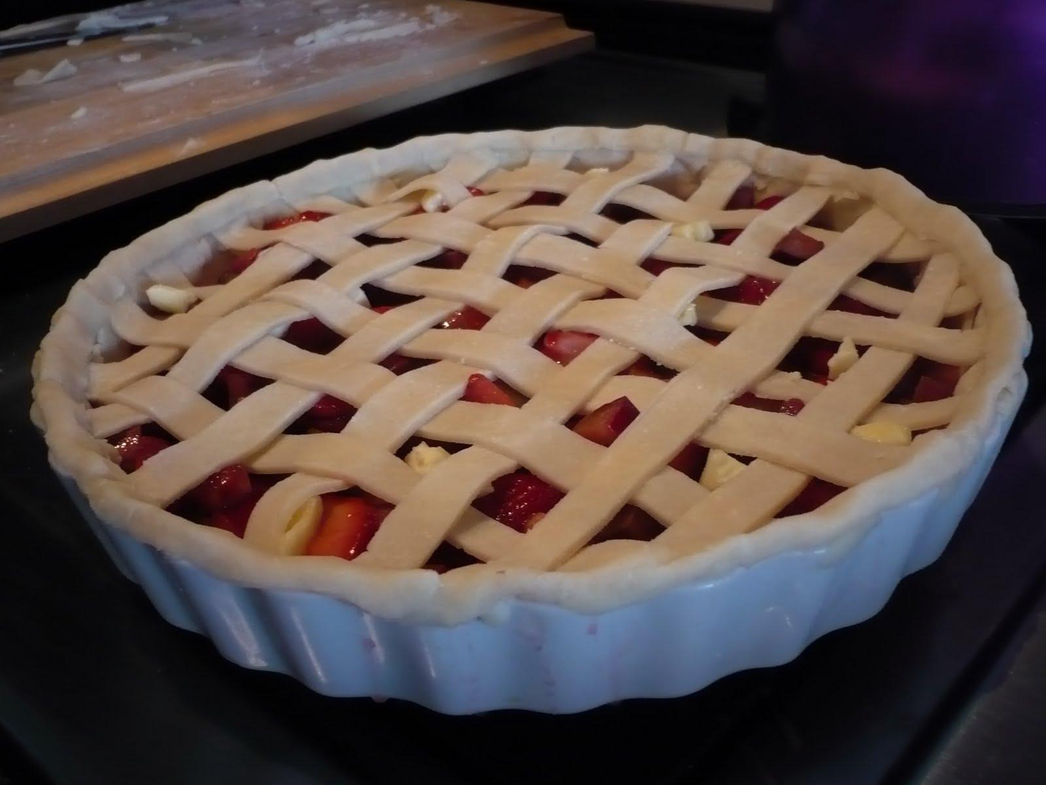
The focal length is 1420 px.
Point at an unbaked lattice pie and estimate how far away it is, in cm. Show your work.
Position in the image: (533, 377)
Endpoints: (36, 406), (1024, 340)
Apparent size = sqrt((1024 - 36)**2 + (406 - 340)**2) = 990 px
Real size ~ 27.3 cm
Depth = focal length * real size / apparent size = 1420 * 27.3 / 990 = 39.2 cm
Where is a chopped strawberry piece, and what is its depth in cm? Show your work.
Position in the image: (518, 500)
Endpoints: (473, 505), (562, 494)
Apparent size = sqrt((562 - 473)**2 + (505 - 494)**2) = 90 px
Real size ~ 2.2 cm
Depth = focal length * real size / apparent size = 1420 * 2.2 / 90 = 34.7 cm
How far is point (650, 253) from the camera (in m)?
0.445
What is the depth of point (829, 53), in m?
0.484
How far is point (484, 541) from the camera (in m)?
0.339
